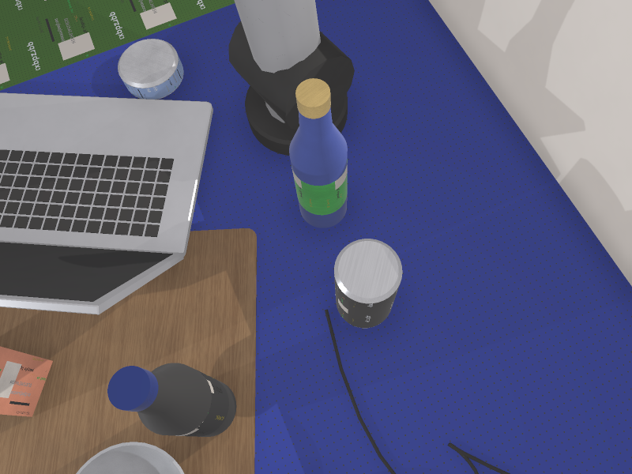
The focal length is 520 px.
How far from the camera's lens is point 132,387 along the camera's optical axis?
0.359 m

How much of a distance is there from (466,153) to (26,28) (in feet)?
5.390

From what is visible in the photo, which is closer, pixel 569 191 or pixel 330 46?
pixel 330 46

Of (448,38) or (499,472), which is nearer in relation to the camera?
(499,472)

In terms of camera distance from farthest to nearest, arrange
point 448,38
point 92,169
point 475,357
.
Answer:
1. point 448,38
2. point 92,169
3. point 475,357

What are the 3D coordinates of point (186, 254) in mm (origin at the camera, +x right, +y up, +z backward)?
(-161, -22, -642)

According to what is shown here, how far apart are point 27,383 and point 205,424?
230mm

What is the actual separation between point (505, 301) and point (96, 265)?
0.461 metres

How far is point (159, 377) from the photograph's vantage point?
391 mm

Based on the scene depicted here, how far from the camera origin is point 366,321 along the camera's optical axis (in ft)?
1.849

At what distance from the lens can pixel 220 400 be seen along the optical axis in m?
0.497

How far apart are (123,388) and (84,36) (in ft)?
5.357

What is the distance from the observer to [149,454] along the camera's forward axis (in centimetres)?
53.6

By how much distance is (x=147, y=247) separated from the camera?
63.6cm

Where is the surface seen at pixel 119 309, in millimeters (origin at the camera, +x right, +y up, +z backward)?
(-236, -87, -621)

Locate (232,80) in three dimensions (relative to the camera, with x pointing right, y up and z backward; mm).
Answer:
(-119, 224, -739)

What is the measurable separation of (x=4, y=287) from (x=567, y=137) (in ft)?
1.999

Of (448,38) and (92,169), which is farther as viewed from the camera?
(448,38)

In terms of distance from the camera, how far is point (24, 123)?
71.4 cm

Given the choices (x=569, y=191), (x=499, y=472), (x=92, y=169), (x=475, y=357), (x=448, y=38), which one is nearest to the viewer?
(x=499, y=472)

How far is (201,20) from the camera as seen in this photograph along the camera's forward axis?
784 mm

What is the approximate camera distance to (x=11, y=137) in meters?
0.706

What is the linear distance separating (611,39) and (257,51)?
346 millimetres
